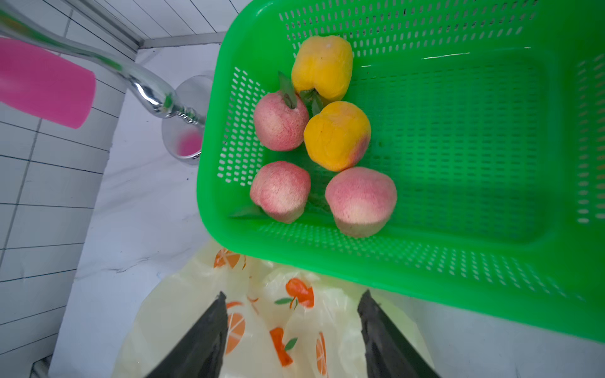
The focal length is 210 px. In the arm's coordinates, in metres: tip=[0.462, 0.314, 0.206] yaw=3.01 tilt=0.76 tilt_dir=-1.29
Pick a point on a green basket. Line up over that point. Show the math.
Green basket: pixel (458, 262)
Where the gripper would land: (332, 279)
Gap right in the image: about 0.097 m
Gap up in the image: about 0.013 m
Image right, in the arm's axes = (cos(yaw), sin(yaw)) = (cos(3.01), sin(3.01)) = (-0.991, 0.131)
Image up, in the arm's axes = (-sin(yaw), cos(yaw)) = (-0.131, -0.991)
Move = gap right * image right + gap up * image up = 0.097 * (-0.991, 0.131) + 0.013 * (-0.131, -0.991) = (-0.098, 0.000) m
Goal = tip + move = (0.462, 0.314) + (-0.098, 0.000) = (0.364, 0.314) m
Length of the move = sqrt((-0.098)^2 + 0.000^2) = 0.098 m
Lined up before moving (within 0.02 m)? 0.098 >= 0.02, so no
